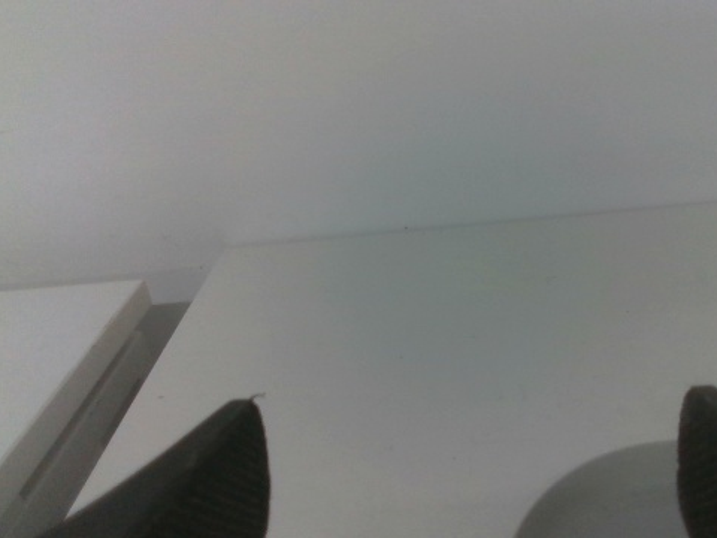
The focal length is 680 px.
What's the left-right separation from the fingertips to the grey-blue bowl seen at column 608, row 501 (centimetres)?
Right: 7.5 centimetres
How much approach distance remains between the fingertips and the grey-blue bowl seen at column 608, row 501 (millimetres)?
About 173 millimetres
